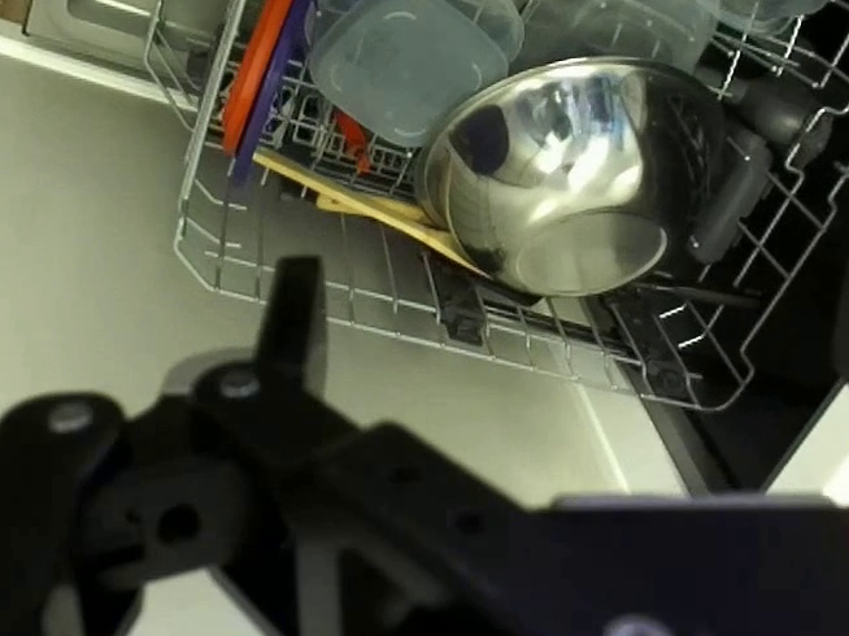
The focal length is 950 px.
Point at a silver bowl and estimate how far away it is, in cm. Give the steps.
Position in the image: (569, 168)
Edge pixels: (416, 176), (719, 176)
Size in the image = 719 - 416 = 303 px
Physical size ≈ 27.5 cm
Distance = focal length × physical size / size in the image = 950 × 27.5 / 303 = 86.2 cm
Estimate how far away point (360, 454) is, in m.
0.095
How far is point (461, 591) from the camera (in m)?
0.076
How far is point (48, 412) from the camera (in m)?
0.106
